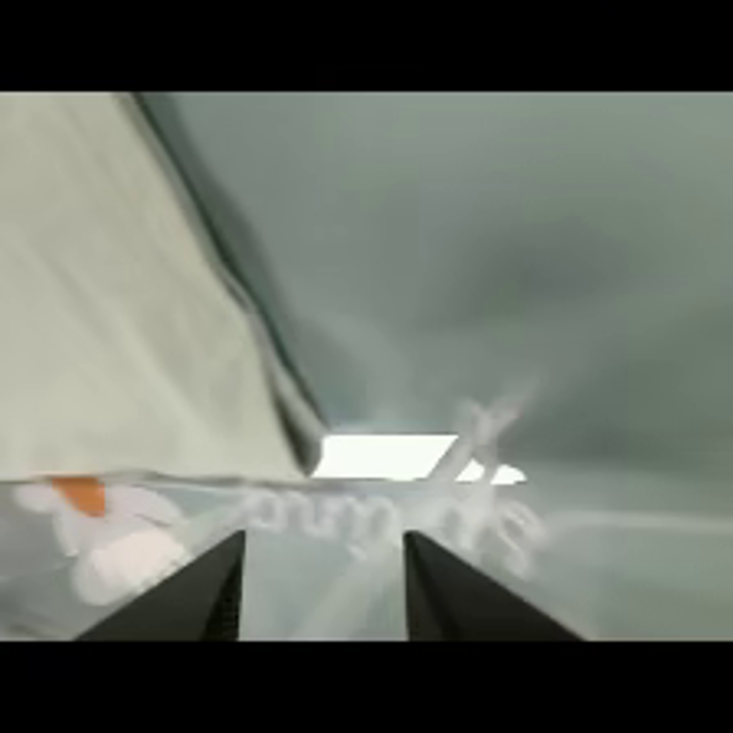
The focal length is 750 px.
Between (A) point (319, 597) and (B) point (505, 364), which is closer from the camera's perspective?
(B) point (505, 364)

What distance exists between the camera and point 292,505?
0.226 meters

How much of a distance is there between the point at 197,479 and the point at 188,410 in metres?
0.031

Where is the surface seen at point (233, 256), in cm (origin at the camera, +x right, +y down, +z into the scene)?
(-2.0, -3.6, 18.1)

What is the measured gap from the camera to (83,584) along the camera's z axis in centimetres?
35.9

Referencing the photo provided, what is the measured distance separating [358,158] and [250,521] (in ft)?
0.437

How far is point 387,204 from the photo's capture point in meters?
0.150

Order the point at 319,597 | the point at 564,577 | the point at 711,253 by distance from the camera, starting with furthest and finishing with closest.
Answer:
1. the point at 319,597
2. the point at 564,577
3. the point at 711,253

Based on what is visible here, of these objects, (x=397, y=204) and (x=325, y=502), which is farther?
(x=325, y=502)

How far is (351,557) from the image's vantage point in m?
0.224

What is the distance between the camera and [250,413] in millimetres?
211

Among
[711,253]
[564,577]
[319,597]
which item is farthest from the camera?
[319,597]

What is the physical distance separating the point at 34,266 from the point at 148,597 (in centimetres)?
12.5

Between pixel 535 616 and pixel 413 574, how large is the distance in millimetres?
42

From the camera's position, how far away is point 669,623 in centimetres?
17.0

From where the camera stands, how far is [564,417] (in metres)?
0.155

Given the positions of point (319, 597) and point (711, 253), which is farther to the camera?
point (319, 597)

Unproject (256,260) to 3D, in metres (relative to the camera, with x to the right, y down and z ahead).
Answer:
(-0.015, -0.035, 0.177)

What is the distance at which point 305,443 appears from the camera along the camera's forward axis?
0.206 metres

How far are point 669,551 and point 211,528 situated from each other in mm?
151

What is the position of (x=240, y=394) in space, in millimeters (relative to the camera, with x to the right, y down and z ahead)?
(-22, -4, 208)

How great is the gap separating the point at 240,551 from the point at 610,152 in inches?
4.60

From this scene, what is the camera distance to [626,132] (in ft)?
0.392
